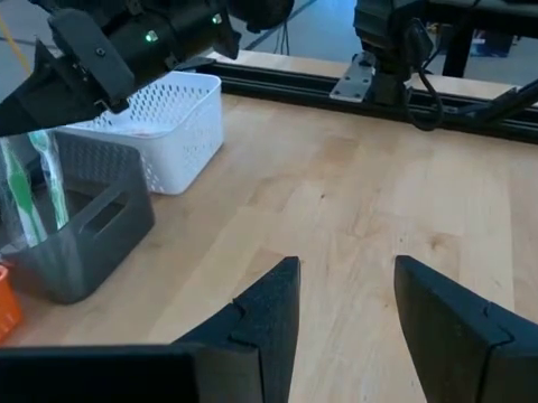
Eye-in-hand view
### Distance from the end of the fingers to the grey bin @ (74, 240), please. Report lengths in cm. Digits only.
26.3

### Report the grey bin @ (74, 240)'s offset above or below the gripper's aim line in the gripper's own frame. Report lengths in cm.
6.7 down

